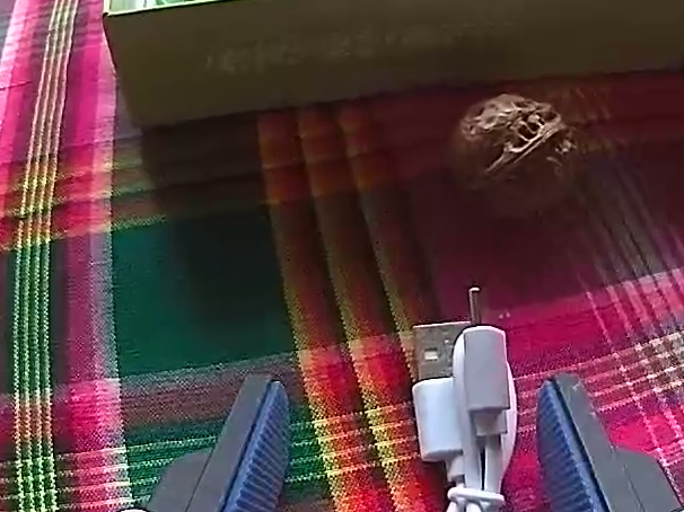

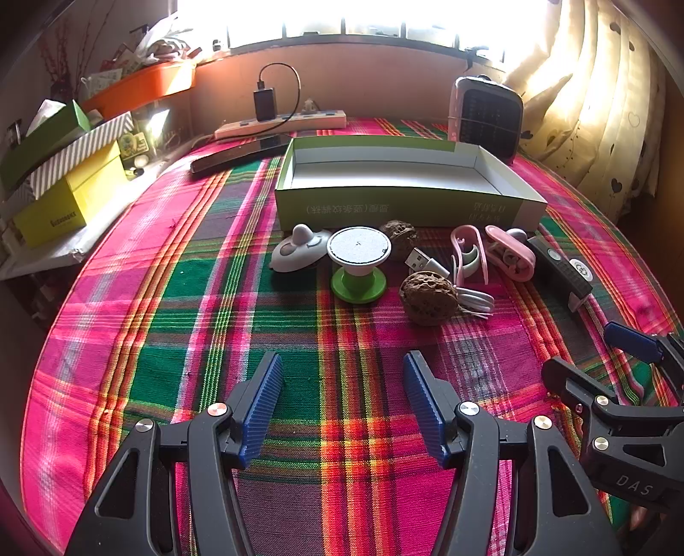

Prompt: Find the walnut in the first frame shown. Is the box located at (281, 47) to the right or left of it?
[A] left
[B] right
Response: [A] left

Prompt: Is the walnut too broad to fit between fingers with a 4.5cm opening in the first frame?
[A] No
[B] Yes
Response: [A] No

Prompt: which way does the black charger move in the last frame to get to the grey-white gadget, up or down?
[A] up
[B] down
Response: [B] down

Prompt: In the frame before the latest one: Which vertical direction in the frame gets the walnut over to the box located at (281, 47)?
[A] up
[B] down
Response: [A] up

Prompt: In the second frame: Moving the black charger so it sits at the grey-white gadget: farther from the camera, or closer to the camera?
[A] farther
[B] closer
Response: [B] closer

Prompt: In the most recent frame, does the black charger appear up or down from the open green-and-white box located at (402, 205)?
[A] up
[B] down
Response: [A] up

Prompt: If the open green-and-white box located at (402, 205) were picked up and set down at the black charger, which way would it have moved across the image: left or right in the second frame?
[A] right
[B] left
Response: [B] left

